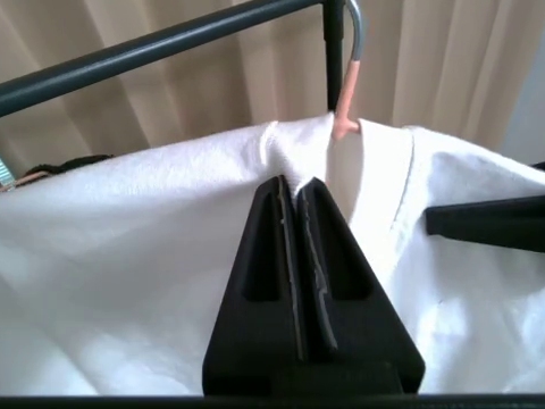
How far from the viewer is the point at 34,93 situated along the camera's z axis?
250 millimetres

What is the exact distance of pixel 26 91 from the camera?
0.810 feet

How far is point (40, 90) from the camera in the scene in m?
0.25

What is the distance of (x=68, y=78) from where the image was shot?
0.26m
